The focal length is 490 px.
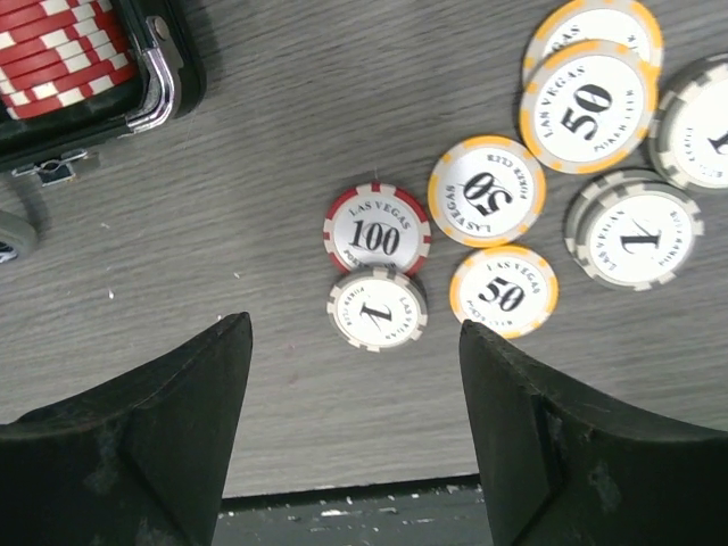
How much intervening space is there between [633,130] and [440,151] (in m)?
0.060

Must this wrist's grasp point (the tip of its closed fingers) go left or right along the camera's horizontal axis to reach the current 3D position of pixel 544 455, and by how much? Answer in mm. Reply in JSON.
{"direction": "right", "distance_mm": 33}

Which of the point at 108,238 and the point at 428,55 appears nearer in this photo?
the point at 428,55

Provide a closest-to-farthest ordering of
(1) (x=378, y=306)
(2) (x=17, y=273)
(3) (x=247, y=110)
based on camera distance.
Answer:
(3) (x=247, y=110), (1) (x=378, y=306), (2) (x=17, y=273)

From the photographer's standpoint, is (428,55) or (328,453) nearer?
(428,55)

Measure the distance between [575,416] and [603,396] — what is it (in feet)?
0.052

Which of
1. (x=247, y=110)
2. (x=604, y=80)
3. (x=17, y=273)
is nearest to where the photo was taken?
(x=604, y=80)

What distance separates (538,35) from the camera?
148 mm

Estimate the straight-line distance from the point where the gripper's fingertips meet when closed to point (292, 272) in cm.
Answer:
5.7

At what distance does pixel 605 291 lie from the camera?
18.4cm

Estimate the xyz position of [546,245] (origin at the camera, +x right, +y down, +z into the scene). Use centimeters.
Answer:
(6.6, -1.0, 17.9)

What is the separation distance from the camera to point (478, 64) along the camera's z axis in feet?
0.512

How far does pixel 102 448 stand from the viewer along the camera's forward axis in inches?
2.58

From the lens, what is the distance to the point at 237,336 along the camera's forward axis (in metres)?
0.134

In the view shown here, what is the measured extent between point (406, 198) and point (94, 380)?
0.180 metres

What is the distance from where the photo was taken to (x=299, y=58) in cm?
16.2

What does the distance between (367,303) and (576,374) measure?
9.1 cm

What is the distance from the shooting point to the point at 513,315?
0.622 ft

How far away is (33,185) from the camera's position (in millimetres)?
196

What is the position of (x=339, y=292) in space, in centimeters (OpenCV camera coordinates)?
(-1.0, 0.8, 19.3)

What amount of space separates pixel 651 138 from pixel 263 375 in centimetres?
17.7

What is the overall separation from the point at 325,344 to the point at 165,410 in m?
0.127

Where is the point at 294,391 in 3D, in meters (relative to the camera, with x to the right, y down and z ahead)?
(-0.032, 0.055, 0.226)

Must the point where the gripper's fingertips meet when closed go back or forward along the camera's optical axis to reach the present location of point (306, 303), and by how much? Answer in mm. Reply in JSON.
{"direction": "forward", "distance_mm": 54}

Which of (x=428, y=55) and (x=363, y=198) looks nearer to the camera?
(x=428, y=55)

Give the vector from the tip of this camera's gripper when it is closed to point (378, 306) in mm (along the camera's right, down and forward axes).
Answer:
(9, -4, 44)

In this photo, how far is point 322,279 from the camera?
0.649ft
